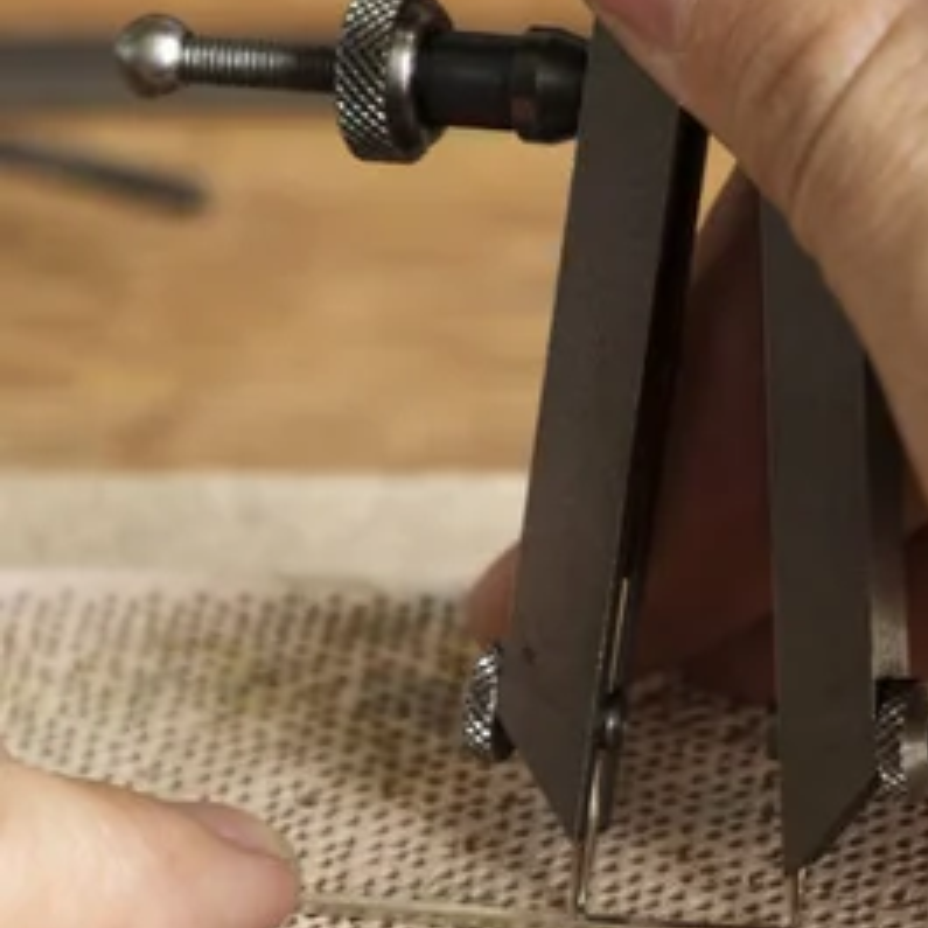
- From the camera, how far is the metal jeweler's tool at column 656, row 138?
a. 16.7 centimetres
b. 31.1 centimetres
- b
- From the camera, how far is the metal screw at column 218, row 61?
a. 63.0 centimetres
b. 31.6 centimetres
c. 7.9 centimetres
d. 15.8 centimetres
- b
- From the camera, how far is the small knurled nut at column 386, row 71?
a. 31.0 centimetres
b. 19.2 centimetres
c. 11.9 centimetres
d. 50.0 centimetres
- a
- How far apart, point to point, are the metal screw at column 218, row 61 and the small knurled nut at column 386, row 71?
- 1.4 centimetres
